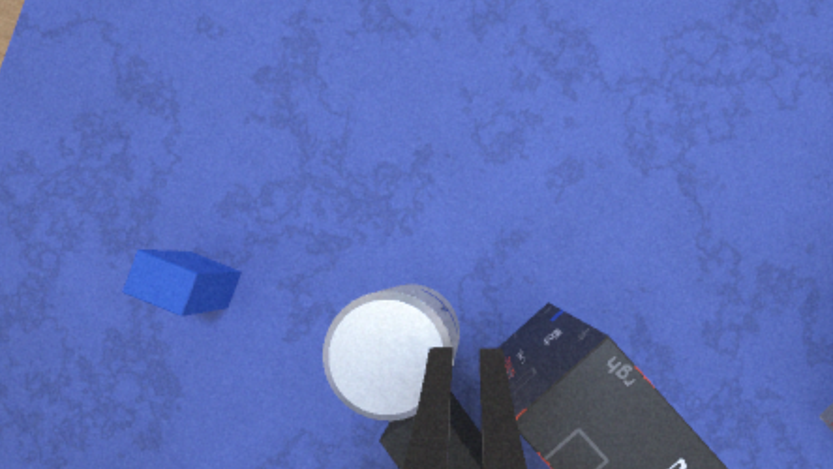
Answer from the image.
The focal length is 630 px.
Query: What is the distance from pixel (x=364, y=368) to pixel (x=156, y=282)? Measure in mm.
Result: ~147 mm
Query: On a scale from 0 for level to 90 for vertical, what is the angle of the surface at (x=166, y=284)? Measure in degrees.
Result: ~0°
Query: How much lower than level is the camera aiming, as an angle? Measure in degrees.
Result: ~84°
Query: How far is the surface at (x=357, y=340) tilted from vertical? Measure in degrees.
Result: ~90°
